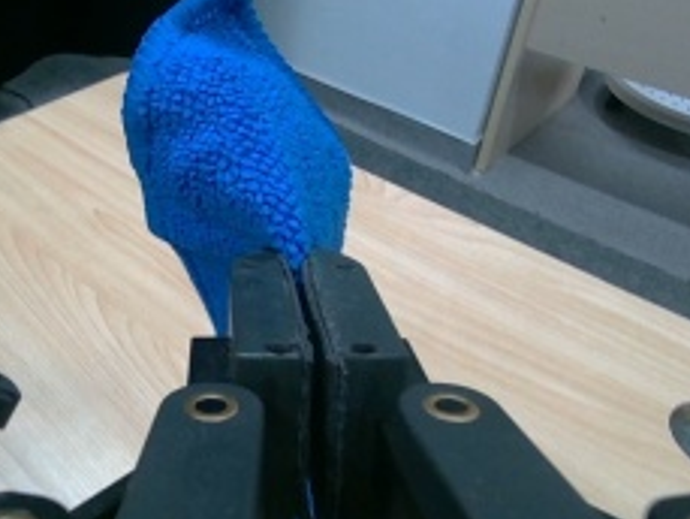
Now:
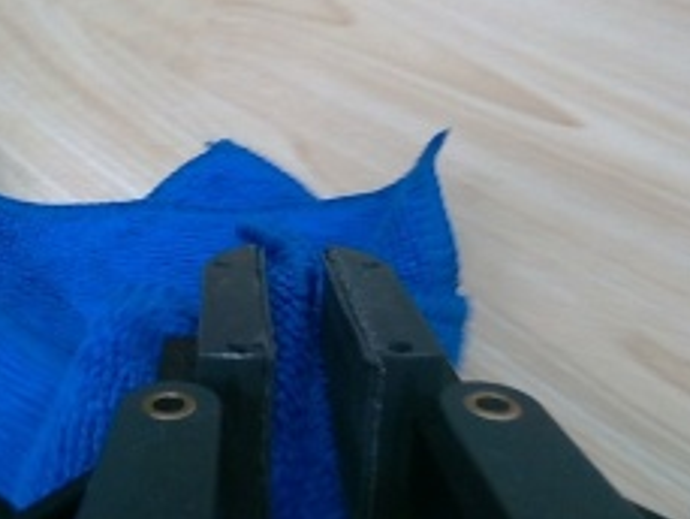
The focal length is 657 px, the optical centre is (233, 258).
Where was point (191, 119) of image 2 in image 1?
hidden
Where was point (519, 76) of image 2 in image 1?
hidden
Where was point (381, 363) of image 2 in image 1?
on the gripper
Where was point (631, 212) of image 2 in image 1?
out of view
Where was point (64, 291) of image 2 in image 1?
out of view
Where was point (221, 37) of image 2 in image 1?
hidden
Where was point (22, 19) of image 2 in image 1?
hidden
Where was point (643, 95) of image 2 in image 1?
hidden
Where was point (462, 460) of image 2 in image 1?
on the gripper
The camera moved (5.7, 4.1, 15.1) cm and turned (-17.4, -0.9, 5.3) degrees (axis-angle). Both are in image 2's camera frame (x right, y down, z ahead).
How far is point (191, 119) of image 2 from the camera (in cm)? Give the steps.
Same point in image 1: hidden, so can't triangulate
Depth ≈ 18.3 cm
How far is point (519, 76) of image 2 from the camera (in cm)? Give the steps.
Same point in image 1: hidden, so can't triangulate
Depth ≈ 18.5 cm
